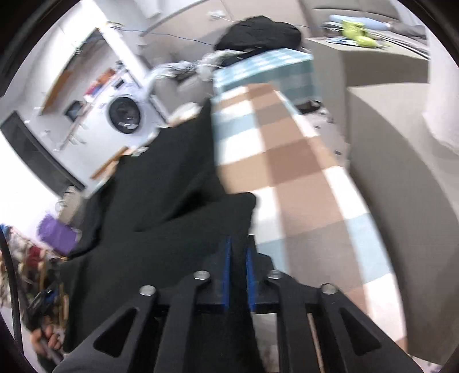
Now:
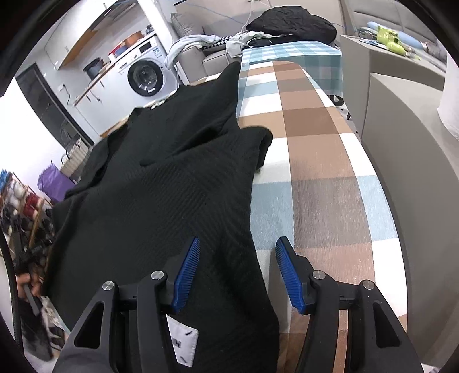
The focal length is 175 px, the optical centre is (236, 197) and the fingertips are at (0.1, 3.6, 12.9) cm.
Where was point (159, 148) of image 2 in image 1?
[149, 211]
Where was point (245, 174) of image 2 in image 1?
[239, 248]
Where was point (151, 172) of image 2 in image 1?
[149, 242]
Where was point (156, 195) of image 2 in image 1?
[159, 265]
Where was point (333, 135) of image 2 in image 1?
[317, 173]
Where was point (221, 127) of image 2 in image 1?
[206, 185]
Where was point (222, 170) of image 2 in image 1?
[215, 240]
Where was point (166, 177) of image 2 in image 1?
[164, 247]
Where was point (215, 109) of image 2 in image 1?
[194, 165]
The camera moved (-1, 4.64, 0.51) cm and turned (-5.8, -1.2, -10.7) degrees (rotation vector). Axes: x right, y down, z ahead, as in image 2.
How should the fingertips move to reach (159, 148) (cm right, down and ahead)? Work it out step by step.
Same point in image 1: (149, 211)
Lens distortion: too large to triangulate
Estimated depth ≈ 25.1 cm
Right of the camera ≈ -12.2 cm
Down from the camera ≈ -7.8 cm
From the fingertips = (right, down, depth) − fingertips = (-12.2, -7.8, 25.1) − (0.1, 3.6, 12.9) = (-12.3, -11.4, 12.2) cm
If I closed now, would that point be between the fingertips? no
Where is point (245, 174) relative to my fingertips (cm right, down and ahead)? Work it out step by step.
Same point in image 1: (239, 248)
Lens distortion: small
Corrected for the turn = (239, 248) rotated by (5.8, 1.2, 10.7) degrees = (235, 229)
Parallax in y = 229 − 174 = 55 px
Pixels from centre = 229 − 197 = 32 px
Depth = (focal length × move down − pixels from centre × move ahead) / parallax = (175 × 4.64 − 32 × 0.51) / 55 = (812 − 16.32) / 55 = 795.68 / 55 = 14.5 cm
Right of the camera = (x − centre x) × depth / focal length = (245 − 236) × 14.5 / 175 = 0.7 cm
Down from the camera = (y − centre y) × depth / focal length = (174 − 197) × 14.5 / 175 = -1.9 cm
From the fingertips = (right, down, depth) − fingertips = (0.7, -1.9, 14.5) − (0.1, 3.6, 12.9) = (0.6, -5.5, 1.6) cm
If I closed now, would that point be between the fingertips? no
